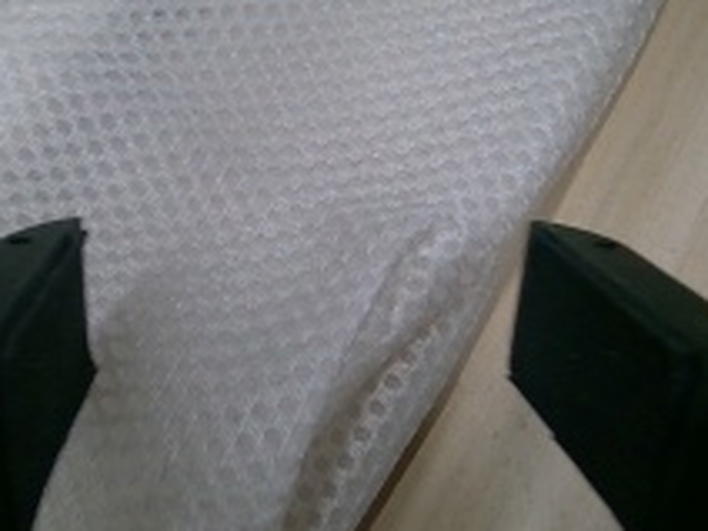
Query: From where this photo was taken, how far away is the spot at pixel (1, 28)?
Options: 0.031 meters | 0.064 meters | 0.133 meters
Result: 0.133 meters
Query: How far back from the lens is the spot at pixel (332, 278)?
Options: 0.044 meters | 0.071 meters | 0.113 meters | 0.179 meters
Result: 0.113 meters
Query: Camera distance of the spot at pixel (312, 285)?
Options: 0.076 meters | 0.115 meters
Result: 0.115 meters
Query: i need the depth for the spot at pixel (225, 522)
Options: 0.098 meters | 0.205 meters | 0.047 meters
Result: 0.098 meters
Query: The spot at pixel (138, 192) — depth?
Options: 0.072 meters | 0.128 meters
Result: 0.128 meters
